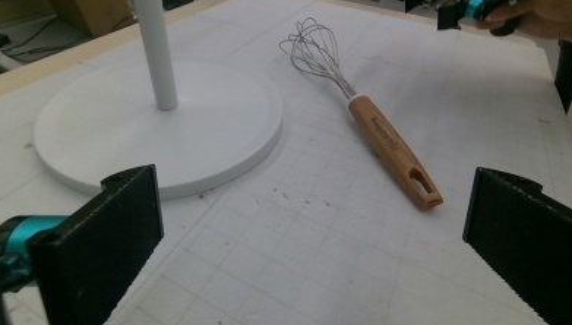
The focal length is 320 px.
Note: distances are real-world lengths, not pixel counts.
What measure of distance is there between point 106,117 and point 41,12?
251.6cm

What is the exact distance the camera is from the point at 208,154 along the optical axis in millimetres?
242

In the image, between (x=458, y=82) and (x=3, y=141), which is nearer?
(x=3, y=141)

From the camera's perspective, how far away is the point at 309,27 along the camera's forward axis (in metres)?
0.490

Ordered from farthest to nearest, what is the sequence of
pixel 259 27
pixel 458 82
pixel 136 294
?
pixel 259 27, pixel 458 82, pixel 136 294

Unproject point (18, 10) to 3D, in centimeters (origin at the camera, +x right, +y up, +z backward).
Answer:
(-169.6, 95.9, -196.7)

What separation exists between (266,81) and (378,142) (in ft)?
0.452

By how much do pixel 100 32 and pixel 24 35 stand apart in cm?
43.5

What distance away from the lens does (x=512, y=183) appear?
7.9cm

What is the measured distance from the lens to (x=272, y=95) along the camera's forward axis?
1.021 feet

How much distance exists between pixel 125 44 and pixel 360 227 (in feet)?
1.245

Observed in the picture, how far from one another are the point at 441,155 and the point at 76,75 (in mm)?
378

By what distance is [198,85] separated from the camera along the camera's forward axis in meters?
0.317

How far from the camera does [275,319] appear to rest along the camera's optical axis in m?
0.165

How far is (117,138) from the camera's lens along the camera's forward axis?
24.9 centimetres

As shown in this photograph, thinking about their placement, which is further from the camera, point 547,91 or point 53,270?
point 547,91

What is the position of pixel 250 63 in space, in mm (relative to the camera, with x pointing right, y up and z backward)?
(-43, 120, -384)

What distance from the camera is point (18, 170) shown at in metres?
0.230

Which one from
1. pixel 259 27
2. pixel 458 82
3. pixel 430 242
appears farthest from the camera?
pixel 259 27

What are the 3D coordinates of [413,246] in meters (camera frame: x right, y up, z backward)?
(0.081, -0.054, -0.204)

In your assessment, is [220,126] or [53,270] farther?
[220,126]

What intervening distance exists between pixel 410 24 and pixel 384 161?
15.17 inches

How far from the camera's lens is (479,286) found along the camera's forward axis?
0.187 m
